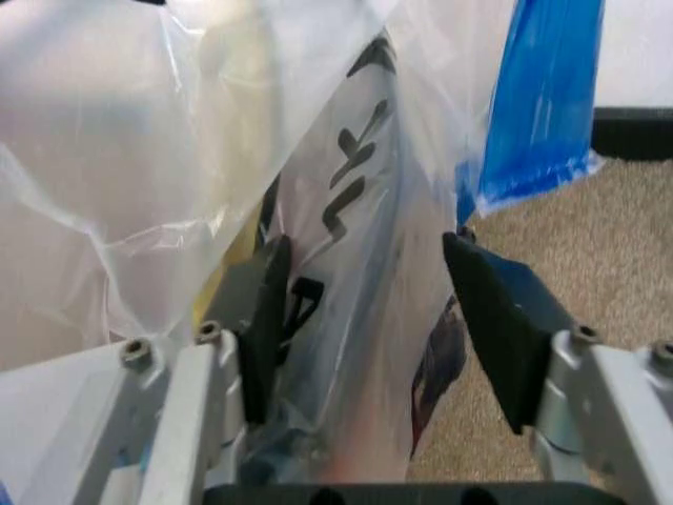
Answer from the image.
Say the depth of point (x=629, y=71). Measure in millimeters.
307 mm
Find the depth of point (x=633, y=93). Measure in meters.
0.317 m
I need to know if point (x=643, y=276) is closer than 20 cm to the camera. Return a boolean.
False
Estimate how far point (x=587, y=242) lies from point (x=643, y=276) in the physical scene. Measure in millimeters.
49 mm
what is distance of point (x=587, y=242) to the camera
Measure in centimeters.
34.4 cm
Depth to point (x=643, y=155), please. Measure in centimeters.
35.2 cm
